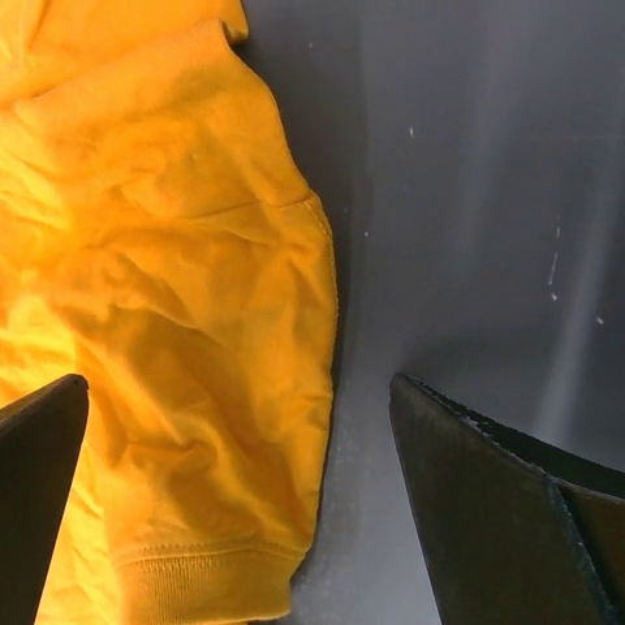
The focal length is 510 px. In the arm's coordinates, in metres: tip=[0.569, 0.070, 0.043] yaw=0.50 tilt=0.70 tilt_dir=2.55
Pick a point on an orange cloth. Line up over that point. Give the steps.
Orange cloth: at (72, 192)
Spot straight below the gripper: (249, 374)
Gap right in the picture ≈ -0.059 m
Gap up in the picture ≈ 0.054 m
Picture right, in the arm's axes = (cos(yaw), sin(yaw)) = (cos(0.50), sin(0.50)) = (0.878, 0.479)
Picture up, in the arm's axes = (-sin(yaw), cos(yaw)) = (-0.479, 0.878)
Move = gap right × picture right + gap up × picture up = -0.059 × (0.878, 0.479) + 0.054 × (-0.479, 0.878) = (-0.078, 0.019) m
New position = tip + move = (0.569, 0.070) + (-0.078, 0.019) = (0.491, 0.089) m
Distance to move = √((-0.078)² + 0.019²) = 0.080 m
Lined up already (within 0.02 m)? 0.080 ≥ 0.02, so no
